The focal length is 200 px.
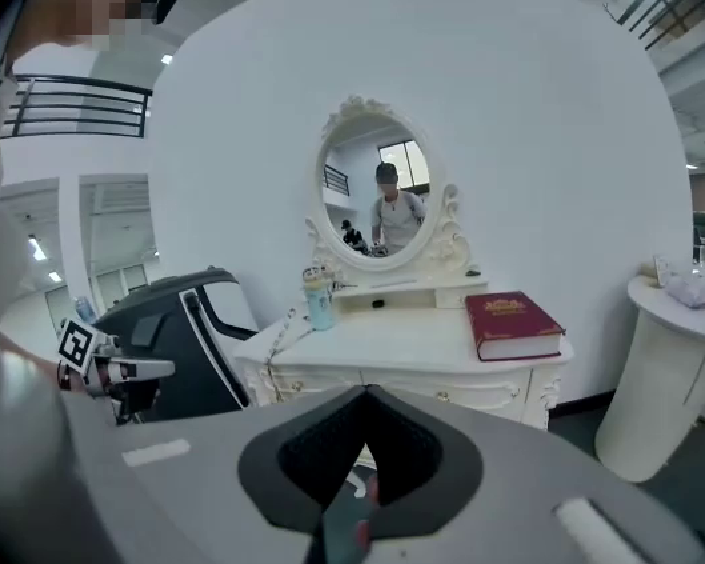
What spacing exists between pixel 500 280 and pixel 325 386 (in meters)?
0.686

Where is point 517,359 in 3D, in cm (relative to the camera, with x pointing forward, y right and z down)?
(30.2, 32.1, 15.1)

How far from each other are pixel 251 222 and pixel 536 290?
1304mm

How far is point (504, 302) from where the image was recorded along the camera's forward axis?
460mm

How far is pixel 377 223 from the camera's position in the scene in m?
0.785

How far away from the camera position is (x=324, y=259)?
866mm

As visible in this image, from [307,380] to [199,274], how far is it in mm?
679

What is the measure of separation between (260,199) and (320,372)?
84.5 centimetres

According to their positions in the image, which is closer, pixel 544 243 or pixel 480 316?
pixel 480 316

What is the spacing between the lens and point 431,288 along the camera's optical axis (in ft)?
2.079

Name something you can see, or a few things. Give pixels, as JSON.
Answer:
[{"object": "oval mirror", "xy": [381, 200]}]

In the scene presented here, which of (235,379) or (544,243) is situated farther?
(235,379)

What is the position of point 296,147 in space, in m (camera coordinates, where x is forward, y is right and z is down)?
(0.786, -0.253, -0.587)

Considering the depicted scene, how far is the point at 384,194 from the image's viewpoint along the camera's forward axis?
74.9 cm

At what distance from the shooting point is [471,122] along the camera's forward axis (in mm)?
528

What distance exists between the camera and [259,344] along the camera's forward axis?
0.680 metres

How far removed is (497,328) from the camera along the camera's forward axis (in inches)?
13.77

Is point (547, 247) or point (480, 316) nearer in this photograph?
point (480, 316)
